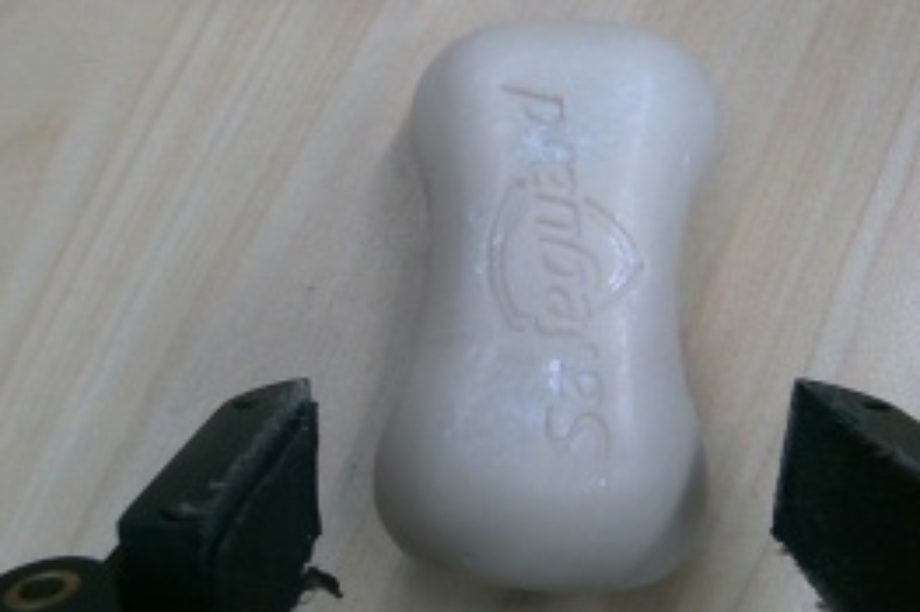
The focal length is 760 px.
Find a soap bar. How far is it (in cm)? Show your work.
Pixel: (547, 295)
Edge pixels: (533, 589), (556, 23)
Apparent span = √((556 − 533)² + (589 − 23)²) = 566 px
Physical span ≈ 8.9 cm
Depth = focal length × physical span / apparent span = 760 × 8.9 / 566 = 12.0 cm
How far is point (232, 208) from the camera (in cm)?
14.9
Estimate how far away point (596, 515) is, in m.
0.11
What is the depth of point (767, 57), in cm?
14.7
